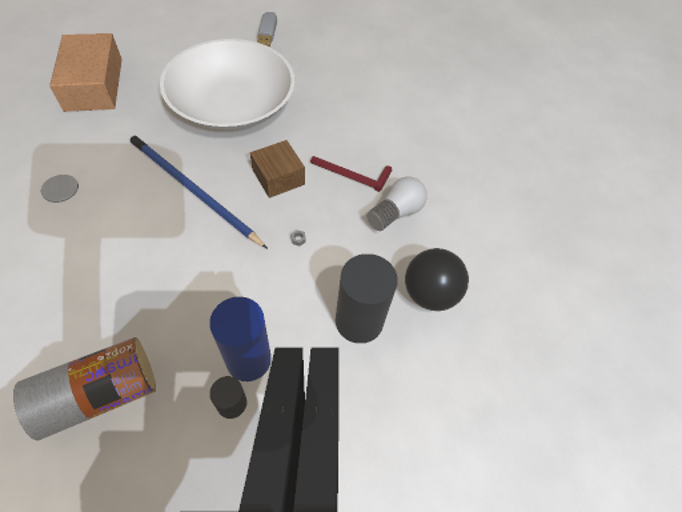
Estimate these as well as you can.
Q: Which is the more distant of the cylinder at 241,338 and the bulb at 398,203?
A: the bulb
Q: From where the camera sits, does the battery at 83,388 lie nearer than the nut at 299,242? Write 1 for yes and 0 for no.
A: 1
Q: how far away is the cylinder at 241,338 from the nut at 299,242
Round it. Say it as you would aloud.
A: eleven centimetres
